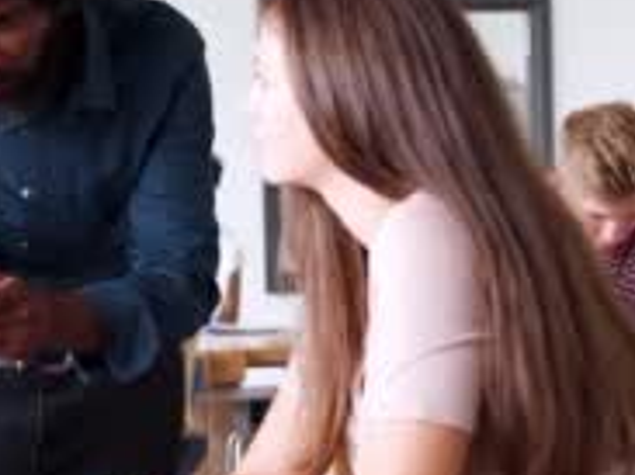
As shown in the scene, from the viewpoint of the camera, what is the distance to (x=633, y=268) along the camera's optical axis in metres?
4.53

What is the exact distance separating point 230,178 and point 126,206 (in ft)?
21.1

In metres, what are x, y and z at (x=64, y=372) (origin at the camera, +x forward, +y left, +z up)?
(2.30, 0.27, -0.15)

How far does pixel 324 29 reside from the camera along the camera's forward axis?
1.93 meters

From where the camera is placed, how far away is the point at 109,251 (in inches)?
96.4

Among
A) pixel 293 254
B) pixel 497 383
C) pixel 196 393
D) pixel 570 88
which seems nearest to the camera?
pixel 497 383

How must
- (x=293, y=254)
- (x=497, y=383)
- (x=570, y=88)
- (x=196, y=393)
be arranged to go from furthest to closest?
(x=570, y=88), (x=196, y=393), (x=293, y=254), (x=497, y=383)

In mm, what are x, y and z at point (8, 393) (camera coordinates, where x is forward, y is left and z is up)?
(2307, 333, -169)

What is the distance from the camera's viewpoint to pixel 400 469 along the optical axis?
177 cm

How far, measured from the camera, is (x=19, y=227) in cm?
241

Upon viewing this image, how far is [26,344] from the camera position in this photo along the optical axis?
216 cm

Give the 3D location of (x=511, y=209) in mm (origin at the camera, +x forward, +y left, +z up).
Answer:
(1872, -167, 24)

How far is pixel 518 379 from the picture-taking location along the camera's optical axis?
71.1 inches

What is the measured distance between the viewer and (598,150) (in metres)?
4.37

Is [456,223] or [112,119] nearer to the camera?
[456,223]

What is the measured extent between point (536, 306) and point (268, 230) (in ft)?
23.4

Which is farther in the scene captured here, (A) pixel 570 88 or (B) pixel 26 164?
(A) pixel 570 88

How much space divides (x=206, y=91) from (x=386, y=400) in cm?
72

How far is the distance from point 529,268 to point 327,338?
40 centimetres

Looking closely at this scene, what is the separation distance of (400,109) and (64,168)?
1.90 ft

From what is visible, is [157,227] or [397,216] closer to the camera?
[397,216]

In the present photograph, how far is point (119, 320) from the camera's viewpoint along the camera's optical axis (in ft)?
7.49

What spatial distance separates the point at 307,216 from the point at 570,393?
42 cm
